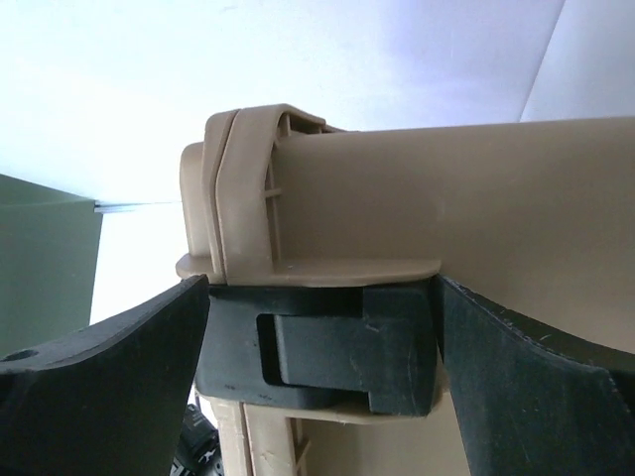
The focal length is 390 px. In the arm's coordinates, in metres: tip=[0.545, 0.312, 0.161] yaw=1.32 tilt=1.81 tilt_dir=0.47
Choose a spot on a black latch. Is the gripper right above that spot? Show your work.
Black latch: at (328, 361)
Going straight down, the gripper lands at: (382, 288)
Offset right in the image ≈ -0.003 m
Offset up in the image ≈ 0.028 m (as if seen from straight overhead; perspective puts the point's pixel below the landing spot)
Image right, in the arm's axes = (cos(yaw), sin(yaw)) = (cos(1.32), sin(1.32)) = (0.248, 0.969)
Image up, in the arm's axes = (-sin(yaw), cos(yaw)) = (-0.969, 0.248)
Move = offset right × image right + offset up × image up = -0.003 × (0.248, 0.969) + 0.028 × (-0.969, 0.248) = (-0.028, 0.004) m
Target = tip + move = (0.545, 0.312) + (-0.028, 0.004) = (0.517, 0.316) m
Distance to move = √((-0.028)² + 0.004²) = 0.028 m
Lined up (within 0.02 m)? 0.028 ≥ 0.02, so no
